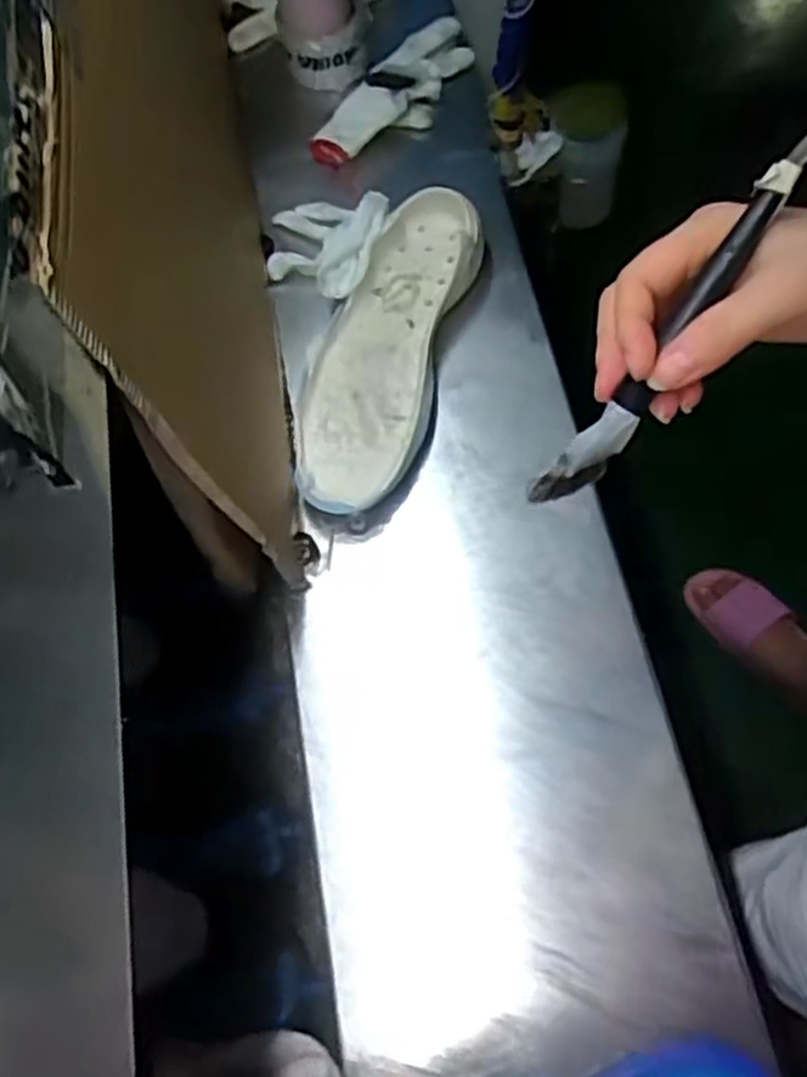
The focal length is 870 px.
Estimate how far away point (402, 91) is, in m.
0.783
